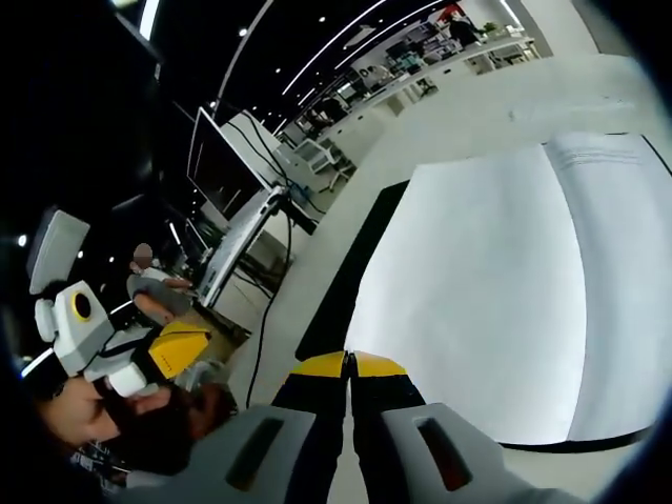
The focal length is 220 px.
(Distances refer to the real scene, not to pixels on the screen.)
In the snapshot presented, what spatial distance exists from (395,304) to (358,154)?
2731 millimetres

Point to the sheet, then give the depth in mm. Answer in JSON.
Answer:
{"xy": [473, 285], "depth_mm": 152}

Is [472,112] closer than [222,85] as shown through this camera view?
Yes

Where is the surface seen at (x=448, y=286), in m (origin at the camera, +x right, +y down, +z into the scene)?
(0.095, 0.029, 0.169)

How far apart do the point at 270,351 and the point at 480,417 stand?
30.0 centimetres

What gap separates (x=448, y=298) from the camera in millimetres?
162

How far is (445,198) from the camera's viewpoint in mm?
241

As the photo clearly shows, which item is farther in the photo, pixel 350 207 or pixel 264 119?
pixel 264 119

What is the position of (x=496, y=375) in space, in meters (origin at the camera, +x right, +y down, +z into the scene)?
(0.100, 0.077, 0.096)

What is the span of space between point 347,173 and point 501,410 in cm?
326.9

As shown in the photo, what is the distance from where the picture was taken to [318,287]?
335 millimetres

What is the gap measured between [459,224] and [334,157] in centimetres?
305.1

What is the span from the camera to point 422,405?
60 millimetres

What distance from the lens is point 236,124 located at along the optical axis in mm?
3678

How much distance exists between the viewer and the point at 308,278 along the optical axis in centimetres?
37.8

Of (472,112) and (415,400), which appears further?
(472,112)

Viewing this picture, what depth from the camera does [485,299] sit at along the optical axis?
0.137m

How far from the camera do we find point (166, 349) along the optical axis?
0.111 meters
